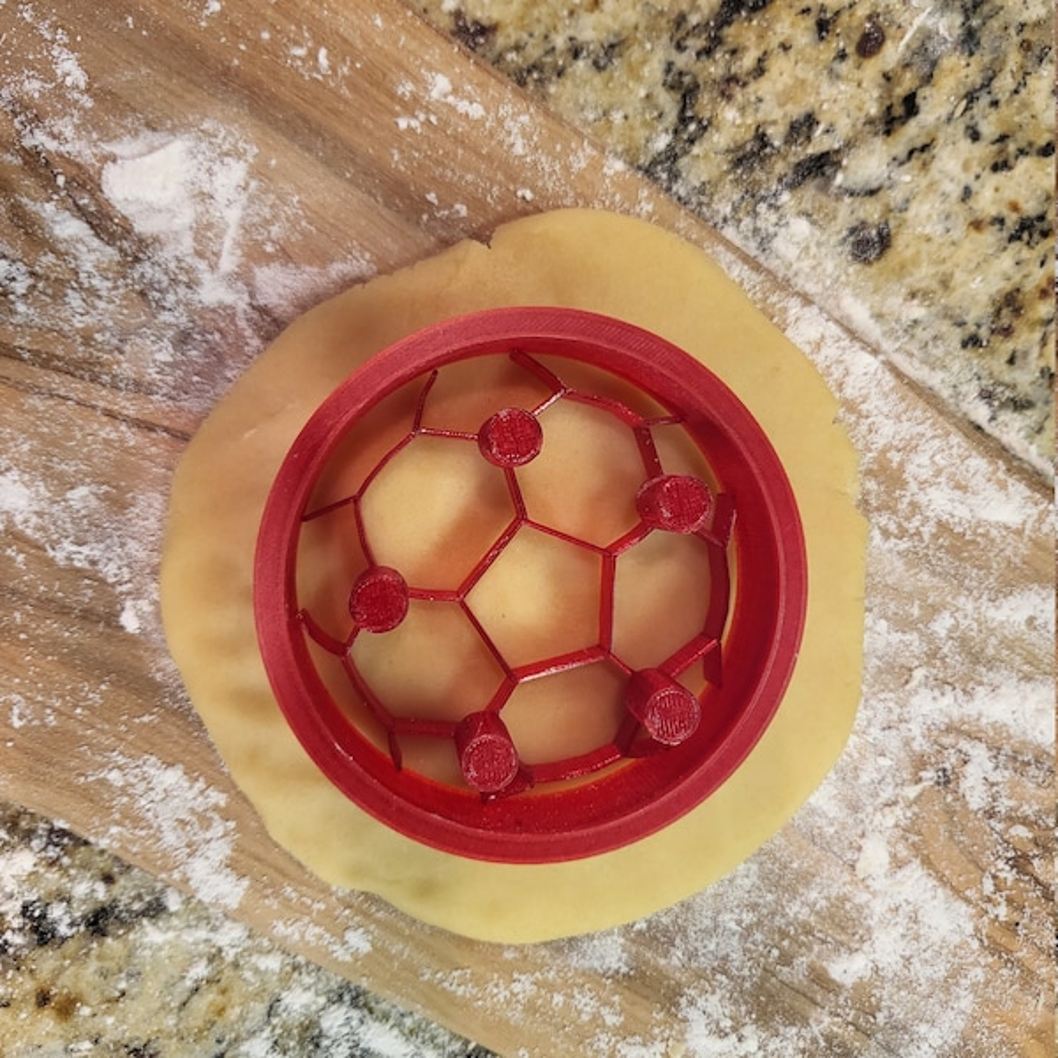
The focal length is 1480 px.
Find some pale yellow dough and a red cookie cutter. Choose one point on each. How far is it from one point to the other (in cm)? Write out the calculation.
Pale yellow dough: pixel (272, 427), depth ~ 21.9 cm
Red cookie cutter: pixel (662, 695), depth ~ 20.7 cm
Offset across the image ~ 6.8 cm
Depth offset = 21.9 - 20.7 = 1.2 cm
Straight-line distance = sqrt(offset across the image**2 + depth offset**2) = sqrt(6.8**2 + 1.2**2) = 6.9 cm
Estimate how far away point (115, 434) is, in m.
0.220
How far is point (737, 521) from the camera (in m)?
0.223
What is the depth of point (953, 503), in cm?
23.6
